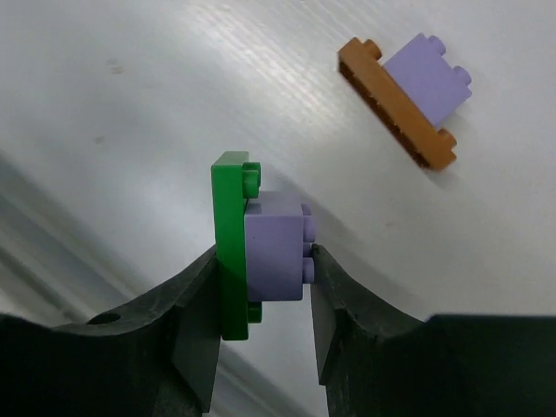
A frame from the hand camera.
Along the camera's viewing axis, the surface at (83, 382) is 4.9cm out.
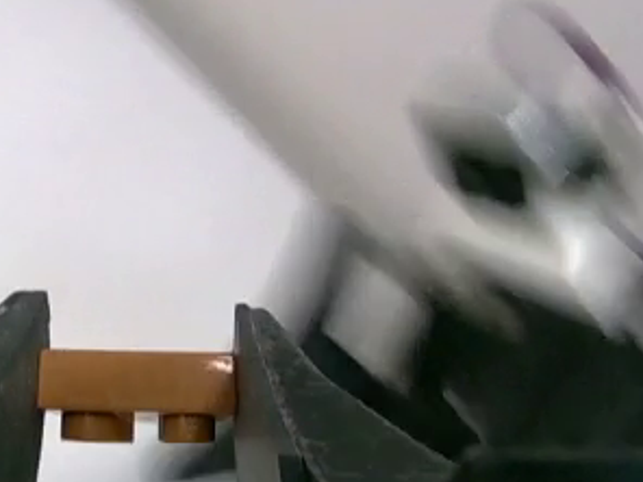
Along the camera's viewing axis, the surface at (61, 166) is 64.9cm out.
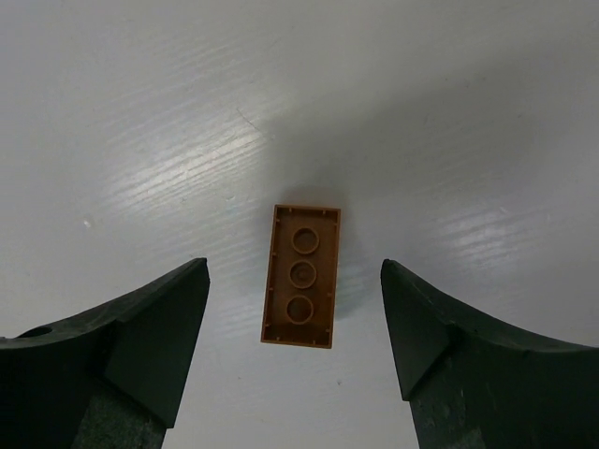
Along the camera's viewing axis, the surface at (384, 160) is 17.4cm out.
